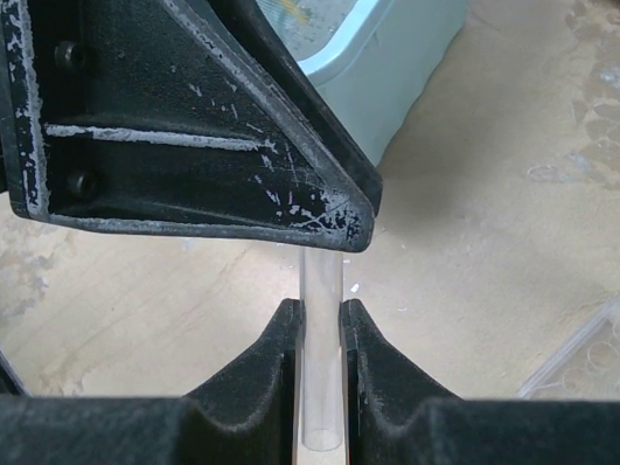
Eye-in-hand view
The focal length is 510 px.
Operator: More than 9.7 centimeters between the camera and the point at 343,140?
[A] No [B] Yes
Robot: B
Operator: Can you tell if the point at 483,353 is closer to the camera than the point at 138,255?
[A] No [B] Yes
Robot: B
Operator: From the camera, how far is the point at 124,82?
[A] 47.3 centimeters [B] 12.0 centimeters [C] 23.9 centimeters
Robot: B
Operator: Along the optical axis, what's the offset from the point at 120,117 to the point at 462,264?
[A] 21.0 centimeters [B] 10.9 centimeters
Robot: A
